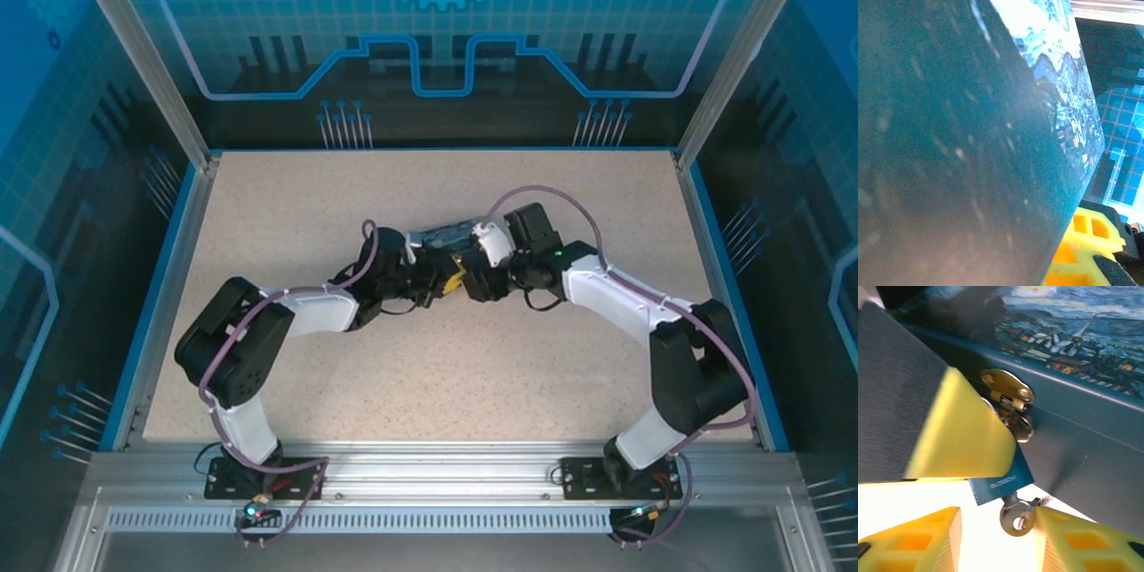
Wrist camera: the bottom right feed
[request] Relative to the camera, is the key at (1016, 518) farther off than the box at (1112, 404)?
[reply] Yes
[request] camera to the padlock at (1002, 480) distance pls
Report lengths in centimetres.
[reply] The camera is separated from the padlock at (1002, 480) by 8.6 centimetres.
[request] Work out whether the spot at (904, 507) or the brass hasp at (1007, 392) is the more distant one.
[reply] Checking the spot at (904, 507) against the brass hasp at (1007, 392), the farther from the camera turns out to be the spot at (904, 507).
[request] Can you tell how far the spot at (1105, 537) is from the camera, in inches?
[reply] The camera is separated from the spot at (1105, 537) by 2.6 inches.
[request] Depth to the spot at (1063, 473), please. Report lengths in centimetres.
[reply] The camera sees the spot at (1063, 473) at a depth of 11.0 centimetres.
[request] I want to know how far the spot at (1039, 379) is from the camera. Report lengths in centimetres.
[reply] In this image, the depth of the spot at (1039, 379) is roughly 7.6 centimetres.
